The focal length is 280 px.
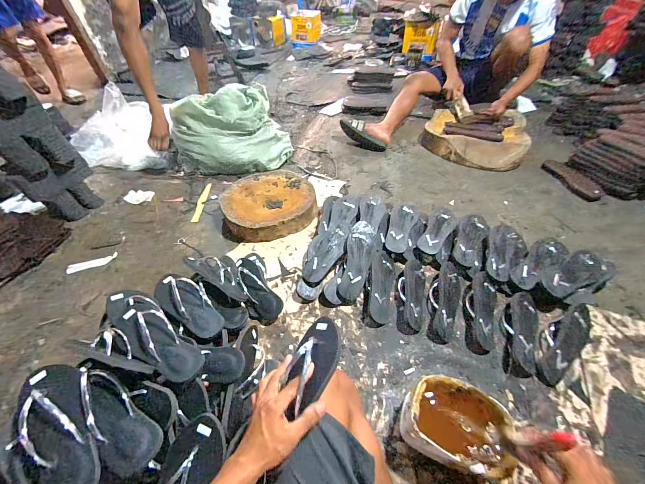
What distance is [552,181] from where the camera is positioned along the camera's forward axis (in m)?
1.19

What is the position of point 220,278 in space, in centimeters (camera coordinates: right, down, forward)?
(-28.1, 10.1, 77.7)

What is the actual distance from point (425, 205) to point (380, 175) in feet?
0.85

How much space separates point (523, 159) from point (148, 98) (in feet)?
5.41

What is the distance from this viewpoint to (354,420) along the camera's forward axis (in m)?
0.49

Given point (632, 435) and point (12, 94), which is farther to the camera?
point (12, 94)

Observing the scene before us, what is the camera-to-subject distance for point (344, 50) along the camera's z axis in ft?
8.00

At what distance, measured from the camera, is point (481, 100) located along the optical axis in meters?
1.41

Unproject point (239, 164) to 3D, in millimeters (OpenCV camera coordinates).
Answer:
(-403, -378, 1372)

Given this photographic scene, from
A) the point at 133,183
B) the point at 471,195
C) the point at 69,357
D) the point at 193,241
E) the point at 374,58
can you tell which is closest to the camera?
the point at 69,357

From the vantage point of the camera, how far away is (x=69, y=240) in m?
1.09

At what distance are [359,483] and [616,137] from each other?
1.52m

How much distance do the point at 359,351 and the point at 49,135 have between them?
1.38m

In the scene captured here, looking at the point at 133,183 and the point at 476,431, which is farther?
the point at 133,183

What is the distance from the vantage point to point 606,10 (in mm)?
1506

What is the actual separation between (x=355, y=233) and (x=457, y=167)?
70.6 cm

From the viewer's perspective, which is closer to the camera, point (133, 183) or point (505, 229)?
point (505, 229)

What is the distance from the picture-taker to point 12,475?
475 mm

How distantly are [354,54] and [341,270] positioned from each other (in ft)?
7.20

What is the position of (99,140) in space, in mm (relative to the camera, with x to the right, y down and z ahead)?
(-1180, -539, 1491)

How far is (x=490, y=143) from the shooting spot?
1.24 metres

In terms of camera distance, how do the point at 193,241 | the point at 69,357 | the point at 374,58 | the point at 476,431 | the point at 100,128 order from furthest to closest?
the point at 374,58 > the point at 100,128 > the point at 193,241 > the point at 69,357 > the point at 476,431

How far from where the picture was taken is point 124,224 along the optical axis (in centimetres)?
114.7
